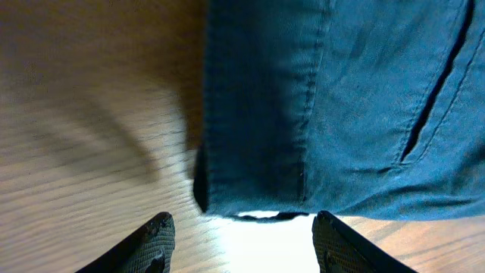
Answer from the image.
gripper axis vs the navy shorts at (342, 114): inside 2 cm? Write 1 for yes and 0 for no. 0
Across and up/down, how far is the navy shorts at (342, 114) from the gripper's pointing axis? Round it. 4 cm to the right, 4 cm up
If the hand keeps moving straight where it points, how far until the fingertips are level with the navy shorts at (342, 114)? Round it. 2 cm
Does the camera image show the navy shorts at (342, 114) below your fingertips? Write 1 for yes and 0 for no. 0
